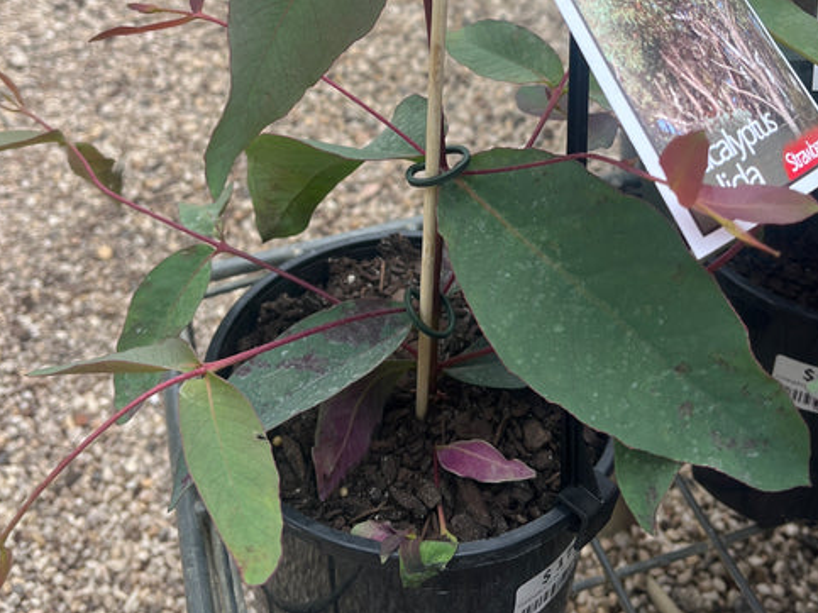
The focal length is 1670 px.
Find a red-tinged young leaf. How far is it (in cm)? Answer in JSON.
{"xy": [132, 361], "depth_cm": 45.6}
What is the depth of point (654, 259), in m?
0.493
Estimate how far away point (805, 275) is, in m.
0.685
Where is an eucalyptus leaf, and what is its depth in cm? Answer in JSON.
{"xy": [615, 317], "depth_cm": 49.0}
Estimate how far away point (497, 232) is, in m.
0.510
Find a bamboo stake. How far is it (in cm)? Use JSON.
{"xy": [432, 139], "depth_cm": 51.1}
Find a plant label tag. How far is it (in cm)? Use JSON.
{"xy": [656, 9], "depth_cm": 50.2}
